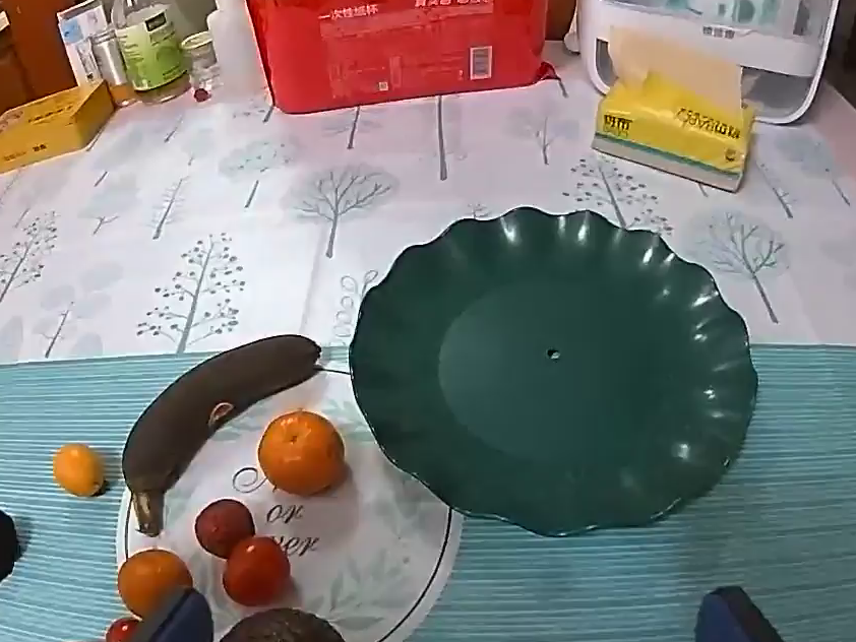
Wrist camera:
Which would take more copies to span the length of a table: the dark green plate at pixel (x=555, y=374) or the orange at pixel (x=301, y=447)?
the orange
Would a sticker reading 'bigger of the pair' be misplaced if it went on the dark green plate at pixel (x=555, y=374) rather than the orange at pixel (x=301, y=447)?
no
To get rid of the dark long fruit at pixel (x=256, y=370) with a single half-width crop, which side should I cut away, left or right?
left
Cropping away the half of the image without the dark long fruit at pixel (x=256, y=370), which half would be kept, left or right?
left
